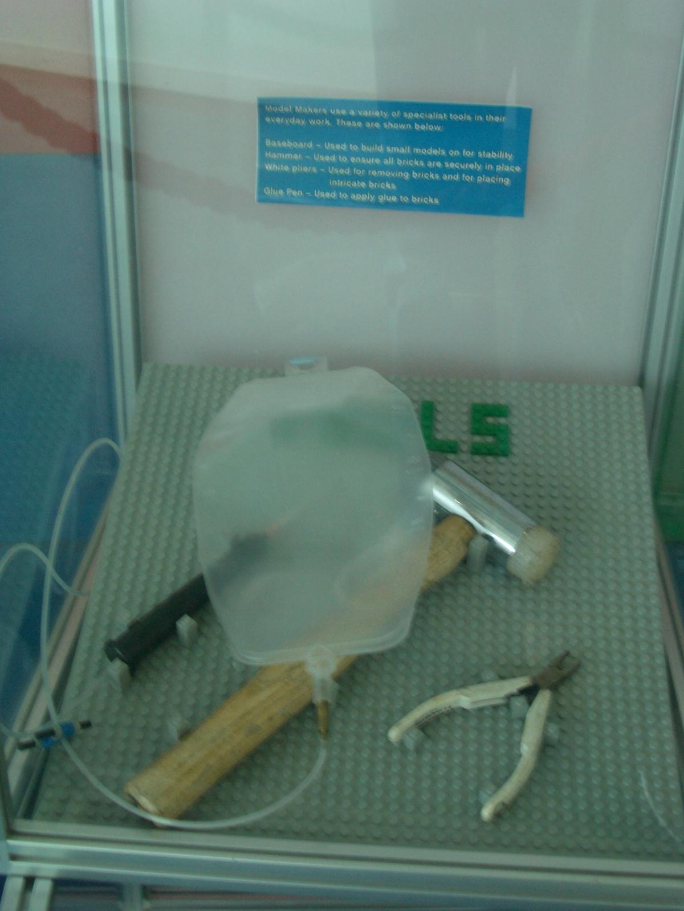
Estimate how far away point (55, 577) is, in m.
0.697
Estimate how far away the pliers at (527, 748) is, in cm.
69.0
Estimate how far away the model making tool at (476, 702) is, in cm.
69.0
